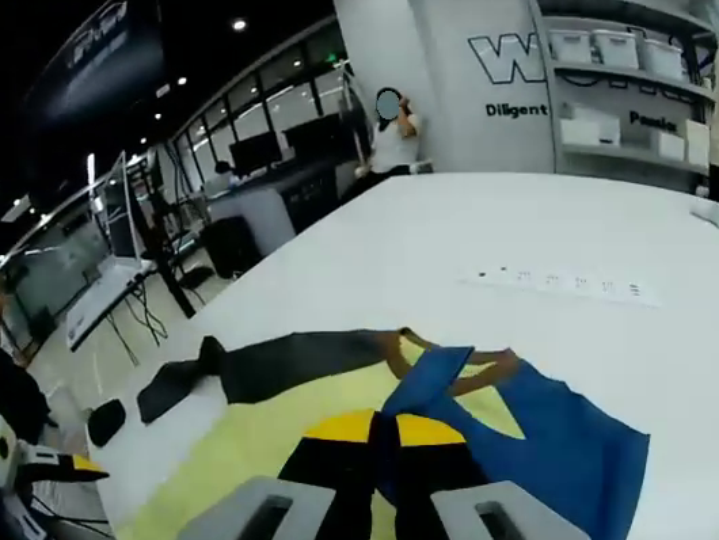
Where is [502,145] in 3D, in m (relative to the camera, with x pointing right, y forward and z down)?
(1.197, 2.062, -1.076)

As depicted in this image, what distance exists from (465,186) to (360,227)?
0.34m

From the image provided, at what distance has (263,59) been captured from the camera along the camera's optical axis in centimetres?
298.5

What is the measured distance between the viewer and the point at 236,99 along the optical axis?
380.6 cm

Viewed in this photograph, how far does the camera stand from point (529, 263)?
36.8 cm

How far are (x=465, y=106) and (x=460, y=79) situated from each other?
25.6 centimetres

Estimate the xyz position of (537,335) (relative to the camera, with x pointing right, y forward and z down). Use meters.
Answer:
(0.190, 0.258, 0.070)

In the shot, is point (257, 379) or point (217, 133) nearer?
point (257, 379)

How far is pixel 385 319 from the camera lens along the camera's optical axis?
355 mm

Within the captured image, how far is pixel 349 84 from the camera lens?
2.11m

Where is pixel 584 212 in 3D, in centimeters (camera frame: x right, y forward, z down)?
(47.0, 46.1, -12.8)

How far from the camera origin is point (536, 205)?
53.7 cm

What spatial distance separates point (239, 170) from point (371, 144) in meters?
1.25

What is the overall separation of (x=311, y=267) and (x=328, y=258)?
1.58 inches

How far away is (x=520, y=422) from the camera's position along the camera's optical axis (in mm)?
182

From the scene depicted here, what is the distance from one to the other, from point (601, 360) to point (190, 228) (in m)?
5.16

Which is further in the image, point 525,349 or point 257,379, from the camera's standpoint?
point 257,379

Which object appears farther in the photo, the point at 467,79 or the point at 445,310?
the point at 467,79

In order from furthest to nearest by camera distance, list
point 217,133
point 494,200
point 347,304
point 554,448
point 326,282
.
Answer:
point 217,133
point 494,200
point 326,282
point 347,304
point 554,448

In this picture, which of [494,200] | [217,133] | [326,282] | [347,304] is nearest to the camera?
[347,304]

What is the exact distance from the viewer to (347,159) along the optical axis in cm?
239.4

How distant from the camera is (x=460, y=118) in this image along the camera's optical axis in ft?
7.00

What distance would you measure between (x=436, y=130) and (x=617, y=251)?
2201 mm
